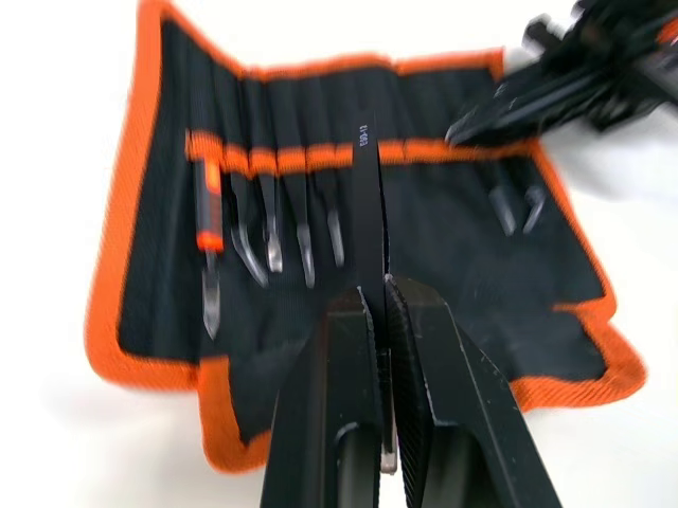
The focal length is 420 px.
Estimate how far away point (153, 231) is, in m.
0.157
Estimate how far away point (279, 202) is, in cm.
18.2
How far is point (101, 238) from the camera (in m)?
0.170
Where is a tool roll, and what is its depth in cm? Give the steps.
Location: (483, 228)
Opposite edges: (105, 223), (614, 297)
Span in the image = √((614 - 105)² + (297 - 223)²) = 514 px
Actual span ≈ 20.8 cm
Distance from the camera = focal length × actual span / span in the image = 420 × 20.8 / 514 = 17.0 cm
